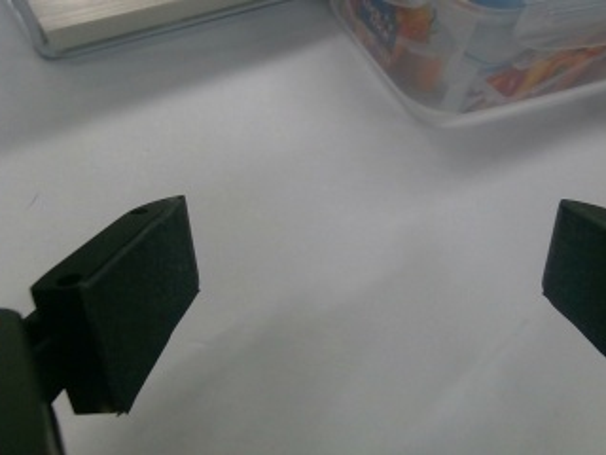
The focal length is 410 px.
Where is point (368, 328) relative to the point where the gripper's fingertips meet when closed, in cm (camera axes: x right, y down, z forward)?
(0.1, 3.2, 2.6)

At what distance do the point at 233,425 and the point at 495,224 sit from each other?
0.403 feet

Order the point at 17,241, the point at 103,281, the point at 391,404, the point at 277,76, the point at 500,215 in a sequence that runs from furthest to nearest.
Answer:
the point at 277,76, the point at 500,215, the point at 17,241, the point at 391,404, the point at 103,281

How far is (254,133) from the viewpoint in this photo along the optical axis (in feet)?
0.591

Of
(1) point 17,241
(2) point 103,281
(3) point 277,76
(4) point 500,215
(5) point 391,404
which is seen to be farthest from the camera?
(3) point 277,76

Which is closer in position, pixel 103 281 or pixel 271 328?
pixel 103 281

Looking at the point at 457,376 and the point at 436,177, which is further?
the point at 436,177

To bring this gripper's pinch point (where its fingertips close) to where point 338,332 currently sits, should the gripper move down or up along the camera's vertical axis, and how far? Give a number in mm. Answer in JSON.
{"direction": "down", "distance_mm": 33}

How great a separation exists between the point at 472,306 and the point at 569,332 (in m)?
0.037

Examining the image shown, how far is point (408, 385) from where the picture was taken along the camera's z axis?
0.127m

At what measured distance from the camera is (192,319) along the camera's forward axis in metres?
0.135

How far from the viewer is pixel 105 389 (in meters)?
0.071

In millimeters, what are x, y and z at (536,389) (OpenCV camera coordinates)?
(77, 54, 128)

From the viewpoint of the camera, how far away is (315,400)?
123 millimetres

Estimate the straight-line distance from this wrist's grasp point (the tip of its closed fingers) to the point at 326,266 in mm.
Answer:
41

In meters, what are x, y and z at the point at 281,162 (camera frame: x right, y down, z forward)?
(-0.009, -0.027, 0.173)

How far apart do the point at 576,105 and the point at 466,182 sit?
0.099 meters

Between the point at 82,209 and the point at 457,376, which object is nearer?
the point at 457,376

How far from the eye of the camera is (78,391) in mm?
72

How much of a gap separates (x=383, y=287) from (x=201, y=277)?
63 mm

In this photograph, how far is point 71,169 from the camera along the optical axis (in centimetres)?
16.3

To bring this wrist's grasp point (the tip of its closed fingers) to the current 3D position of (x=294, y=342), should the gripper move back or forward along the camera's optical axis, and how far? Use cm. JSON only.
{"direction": "forward", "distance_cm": 2.3}

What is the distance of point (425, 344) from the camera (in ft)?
0.441

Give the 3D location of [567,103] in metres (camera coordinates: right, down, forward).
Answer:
(0.145, -0.068, 0.211)

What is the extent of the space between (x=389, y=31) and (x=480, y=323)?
140 mm

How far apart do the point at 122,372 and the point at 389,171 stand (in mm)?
131

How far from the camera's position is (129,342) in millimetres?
76
